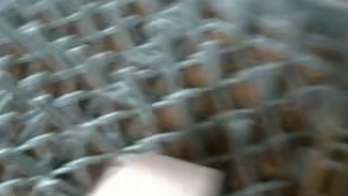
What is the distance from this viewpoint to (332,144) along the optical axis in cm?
30.9

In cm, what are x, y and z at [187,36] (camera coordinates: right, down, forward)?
(1.6, -6.8, 39.2)

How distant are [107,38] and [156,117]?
0.120 m

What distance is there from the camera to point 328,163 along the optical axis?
30.2 cm

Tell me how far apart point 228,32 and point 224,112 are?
95mm

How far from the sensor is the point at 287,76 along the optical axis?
0.352 meters

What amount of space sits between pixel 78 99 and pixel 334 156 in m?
0.264

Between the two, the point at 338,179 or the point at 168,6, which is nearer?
the point at 338,179

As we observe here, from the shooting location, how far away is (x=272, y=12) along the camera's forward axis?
0.370m

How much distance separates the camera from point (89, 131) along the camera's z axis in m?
0.358

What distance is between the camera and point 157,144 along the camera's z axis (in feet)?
1.122

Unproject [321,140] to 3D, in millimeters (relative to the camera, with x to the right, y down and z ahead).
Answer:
(137, 40, 314)

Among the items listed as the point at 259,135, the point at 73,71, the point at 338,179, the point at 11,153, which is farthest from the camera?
the point at 73,71

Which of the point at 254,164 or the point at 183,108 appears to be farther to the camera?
the point at 183,108

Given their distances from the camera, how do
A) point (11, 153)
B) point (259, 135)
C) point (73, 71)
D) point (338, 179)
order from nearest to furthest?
1. point (338, 179)
2. point (259, 135)
3. point (11, 153)
4. point (73, 71)

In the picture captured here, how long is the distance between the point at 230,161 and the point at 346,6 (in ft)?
0.589

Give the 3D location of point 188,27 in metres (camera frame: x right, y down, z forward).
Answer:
(0.017, -0.079, 0.396)

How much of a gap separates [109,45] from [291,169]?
9.54 inches

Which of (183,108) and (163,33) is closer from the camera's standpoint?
(183,108)

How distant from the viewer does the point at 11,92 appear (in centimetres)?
39.9

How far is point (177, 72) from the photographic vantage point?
1.218 ft

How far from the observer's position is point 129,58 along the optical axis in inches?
15.35

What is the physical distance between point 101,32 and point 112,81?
0.068 m
